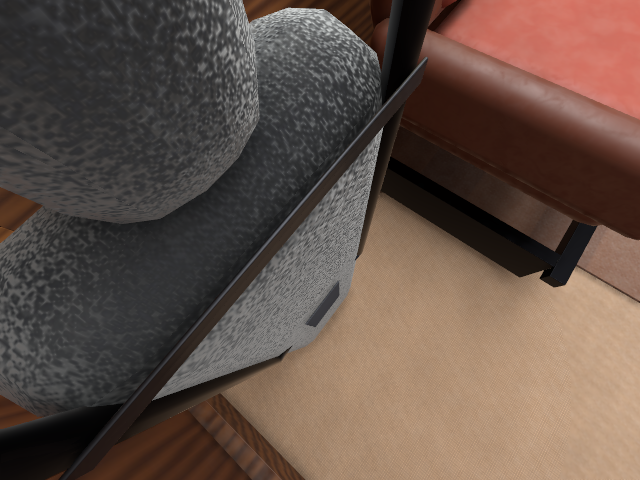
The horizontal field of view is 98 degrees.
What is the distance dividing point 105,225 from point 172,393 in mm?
131

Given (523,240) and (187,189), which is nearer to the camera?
(187,189)

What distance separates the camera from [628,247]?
1.085 metres

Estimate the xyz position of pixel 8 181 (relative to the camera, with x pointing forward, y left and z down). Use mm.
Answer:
(82, 93, -17)

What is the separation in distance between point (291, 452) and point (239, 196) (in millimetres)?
1112

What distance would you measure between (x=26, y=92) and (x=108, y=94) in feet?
0.051

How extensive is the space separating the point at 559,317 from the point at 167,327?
1.348 m

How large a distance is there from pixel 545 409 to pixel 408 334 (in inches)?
19.72

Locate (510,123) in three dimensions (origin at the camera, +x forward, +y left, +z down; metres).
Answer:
(0.579, -0.399, -0.244)

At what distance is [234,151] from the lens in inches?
5.05

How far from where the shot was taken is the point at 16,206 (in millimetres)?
595

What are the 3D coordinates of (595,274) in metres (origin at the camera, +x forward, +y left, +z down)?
(1.062, -1.059, 0.133)

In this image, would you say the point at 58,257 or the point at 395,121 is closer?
the point at 58,257

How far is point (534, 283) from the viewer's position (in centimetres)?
108.4

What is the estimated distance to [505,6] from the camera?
2.353 ft

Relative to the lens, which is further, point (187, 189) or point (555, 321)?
point (555, 321)

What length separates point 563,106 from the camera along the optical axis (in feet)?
1.705

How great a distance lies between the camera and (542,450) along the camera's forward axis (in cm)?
91.4

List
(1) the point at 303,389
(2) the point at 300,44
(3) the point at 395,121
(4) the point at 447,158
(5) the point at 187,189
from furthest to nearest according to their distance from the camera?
(4) the point at 447,158 → (1) the point at 303,389 → (3) the point at 395,121 → (2) the point at 300,44 → (5) the point at 187,189

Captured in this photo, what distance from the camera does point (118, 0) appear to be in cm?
6.2

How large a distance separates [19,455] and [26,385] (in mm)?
40

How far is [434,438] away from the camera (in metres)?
0.945

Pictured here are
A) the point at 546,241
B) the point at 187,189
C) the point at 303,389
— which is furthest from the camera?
the point at 546,241
